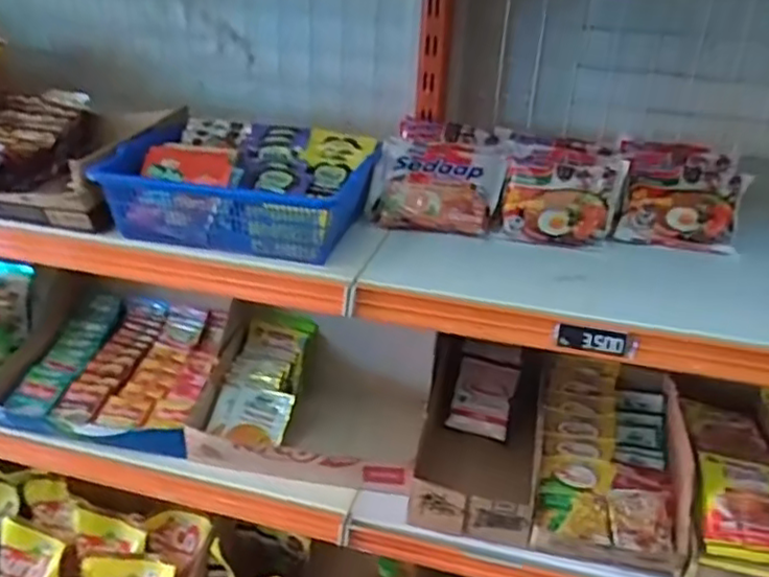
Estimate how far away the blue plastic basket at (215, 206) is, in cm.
86.2
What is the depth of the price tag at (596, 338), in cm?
68.8
